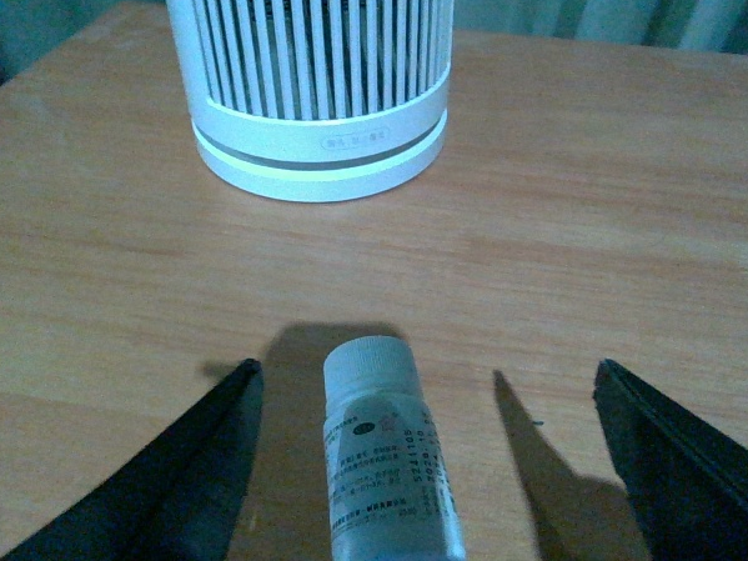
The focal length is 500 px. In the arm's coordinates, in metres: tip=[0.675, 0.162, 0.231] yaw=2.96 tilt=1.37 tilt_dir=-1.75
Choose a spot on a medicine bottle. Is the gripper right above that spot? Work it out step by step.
Medicine bottle: at (385, 462)
Where the gripper would land: (418, 449)
Error right in the image ≈ -0.008 m
Error up in the image ≈ -0.005 m
Image right, in the arm's axes = (cos(yaw), sin(yaw)) = (cos(2.96), sin(2.96)) = (-0.984, 0.181)
Image up, in the arm's axes = (-sin(yaw), cos(yaw)) = (-0.181, -0.984)
Move = error right * image right + error up * image up = -0.008 * (-0.984, 0.181) + (-0.005) * (-0.181, -0.984) = (0.009, 0.003) m
Target = tip + move = (0.675, 0.162) + (0.009, 0.003) = (0.684, 0.165) m
Distance to move = sqrt(0.009^2 + 0.003^2) = 0.009 m
Lined up (within 0.02 m)? 0.009 < 0.02, so yes
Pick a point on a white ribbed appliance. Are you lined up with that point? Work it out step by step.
White ribbed appliance: at (315, 75)
Where the gripper would land: (418, 449)
Error right in the image ≈ -0.035 m
Error up in the image ≈ 0.130 m
Image right, in the arm's axes = (cos(yaw), sin(yaw)) = (cos(2.96), sin(2.96)) = (-0.984, 0.181)
Image up, in the arm's axes = (-sin(yaw), cos(yaw)) = (-0.181, -0.984)
Move = error right * image right + error up * image up = -0.035 * (-0.984, 0.181) + 0.130 * (-0.181, -0.984) = (0.011, -0.134) m
Target = tip + move = (0.675, 0.162) + (0.011, -0.134) = (0.686, 0.028) m
Distance to move = sqrt(0.011^2 + (-0.134)^2) = 0.134 m
Lined up (within 0.02 m)? 0.134 >= 0.02, so no
